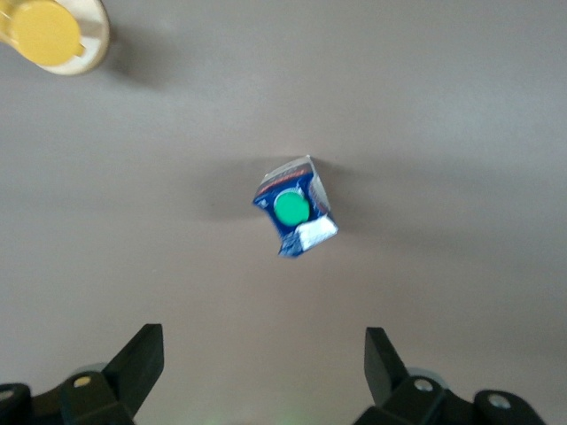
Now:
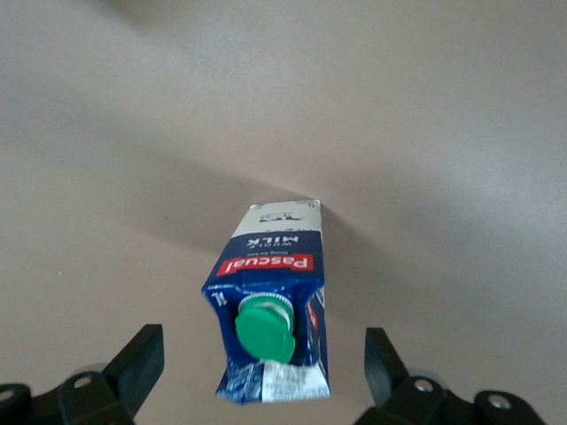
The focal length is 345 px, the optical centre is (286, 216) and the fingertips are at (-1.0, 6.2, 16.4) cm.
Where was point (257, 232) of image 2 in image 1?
[273, 177]
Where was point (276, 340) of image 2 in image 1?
[298, 208]
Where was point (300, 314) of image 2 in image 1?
[307, 192]
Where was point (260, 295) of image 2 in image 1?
[284, 192]
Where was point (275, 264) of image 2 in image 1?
[286, 177]
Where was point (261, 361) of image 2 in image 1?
[296, 227]
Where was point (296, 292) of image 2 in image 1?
[301, 184]
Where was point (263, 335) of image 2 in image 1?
[291, 208]
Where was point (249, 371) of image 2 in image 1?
[292, 237]
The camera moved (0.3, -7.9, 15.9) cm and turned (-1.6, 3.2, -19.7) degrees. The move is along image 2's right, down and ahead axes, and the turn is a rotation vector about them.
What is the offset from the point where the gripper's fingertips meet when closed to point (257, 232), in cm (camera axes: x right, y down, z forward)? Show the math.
Match in image 1: (273, 177)
Lens distortion: small
Without the rotation = (273, 177) rotated by (1.6, -3.2, 19.7) degrees = (270, 162)
Disparity in y = 162 - 232 = -70 px
Pixels from centre = 162 - 216 = -54 px
Depth = (focal length × move down - pixels from centre × move ahead) / disparity = (345 × (-7.9) - (-54) × 15.9) / (-70) = (-2725.5 - (-858.6)) / (-70) = -1866.9 / (-70) = 26.7 cm
Right of the camera = (x - centre x) × depth / focal length = (257 - 286) × 26.7 / 345 = -2.2 cm
Down from the camera = (y - centre y) × depth / focal length = (232 - 216) × 26.7 / 345 = 1.2 cm
From the fingertips = (right, down, depth) - fingertips = (-2.2, 1.2, 26.7) - (-1.0, 6.2, 16.4) = (-1.2, -5.0, 10.3) cm
Would closing now pinch that exact spot? no
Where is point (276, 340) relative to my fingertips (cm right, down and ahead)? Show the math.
Match in image 1: (298, 208)
Lens distortion: small
Without the rotation = (298, 208) rotated by (1.6, -3.2, 19.7) degrees = (283, 200)
Disparity in y = 200 - 340 = -140 px
Pixels from centre = 200 - 216 = -16 px
Depth = (focal length × move down - pixels from centre × move ahead) / disparity = (345 × (-7.9) - (-16) × 15.9) / (-140) = (-2725.5 - (-254.4)) / (-140) = -2471.1 / (-140) = 17.7 cm
Right of the camera = (x - centre x) × depth / focal length = (276 - 286) × 17.7 / 345 = -0.5 cm
Down from the camera = (y - centre y) × depth / focal length = (340 - 216) × 17.7 / 345 = 6.4 cm
From the fingertips = (right, down, depth) - fingertips = (-0.5, 6.4, 17.7) - (-1.0, 6.2, 16.4) = (0.5, 0.2, 1.3) cm
Would closing now pinch that exact spot? maybe
